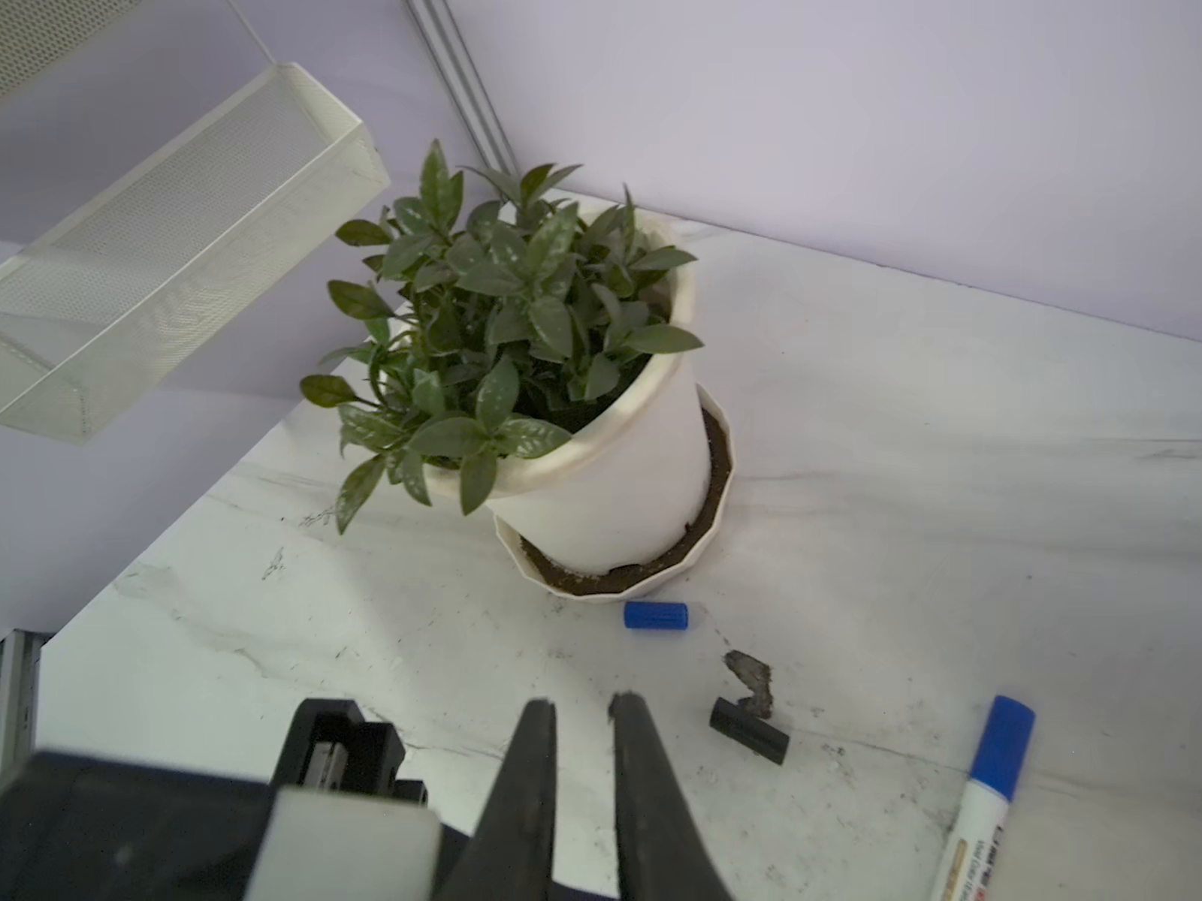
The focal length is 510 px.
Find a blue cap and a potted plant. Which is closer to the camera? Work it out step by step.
Blue cap: at (1010, 718), depth ≈ 20.3 cm
Potted plant: at (484, 426), depth ≈ 17.5 cm
Comparison: 17.5 < 20.3
Answer: potted plant
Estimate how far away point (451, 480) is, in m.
0.179
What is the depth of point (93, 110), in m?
0.406
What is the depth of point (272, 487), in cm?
49.8
